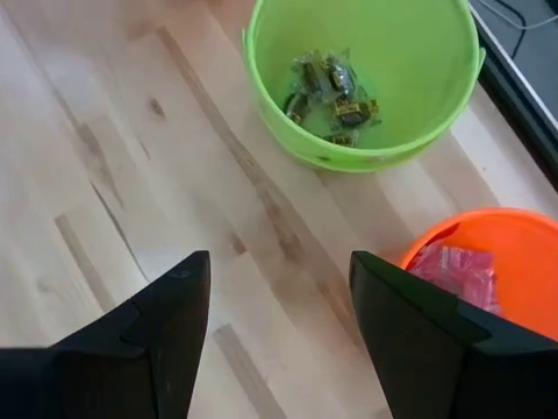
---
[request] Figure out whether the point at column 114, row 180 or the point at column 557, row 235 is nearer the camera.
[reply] point at column 557, row 235
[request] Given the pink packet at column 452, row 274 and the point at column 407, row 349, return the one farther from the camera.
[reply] pink packet at column 452, row 274
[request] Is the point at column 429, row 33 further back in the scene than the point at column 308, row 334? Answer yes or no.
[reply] no
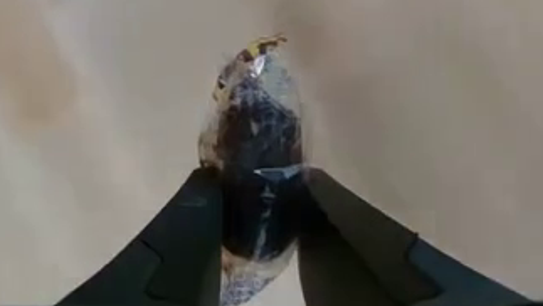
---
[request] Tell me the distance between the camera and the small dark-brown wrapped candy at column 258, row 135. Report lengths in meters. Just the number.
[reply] 0.096
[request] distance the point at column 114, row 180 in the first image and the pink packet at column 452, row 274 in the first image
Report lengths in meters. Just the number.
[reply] 0.295
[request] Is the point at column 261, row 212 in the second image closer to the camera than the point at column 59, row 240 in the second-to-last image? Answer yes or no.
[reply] yes
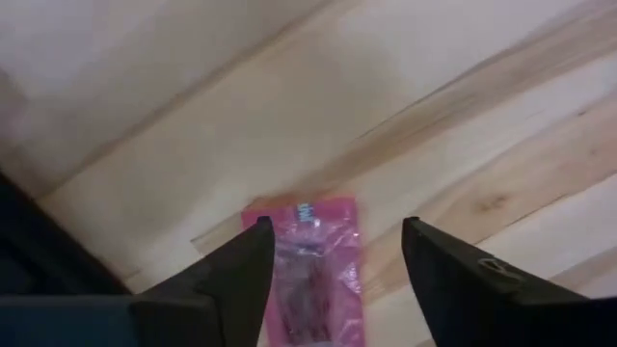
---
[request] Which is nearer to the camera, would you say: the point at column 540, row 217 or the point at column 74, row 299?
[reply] point at column 74, row 299
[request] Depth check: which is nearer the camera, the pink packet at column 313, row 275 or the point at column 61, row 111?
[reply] point at column 61, row 111
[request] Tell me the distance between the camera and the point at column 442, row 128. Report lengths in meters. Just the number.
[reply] 0.146
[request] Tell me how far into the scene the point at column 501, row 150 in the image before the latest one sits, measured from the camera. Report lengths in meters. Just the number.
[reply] 0.239
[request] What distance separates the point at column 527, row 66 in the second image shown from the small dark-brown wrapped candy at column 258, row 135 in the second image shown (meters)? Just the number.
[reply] 0.182
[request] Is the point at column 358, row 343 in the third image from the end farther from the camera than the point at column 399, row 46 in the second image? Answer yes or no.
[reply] yes
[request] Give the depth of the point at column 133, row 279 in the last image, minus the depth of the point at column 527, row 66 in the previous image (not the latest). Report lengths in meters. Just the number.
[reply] -0.072
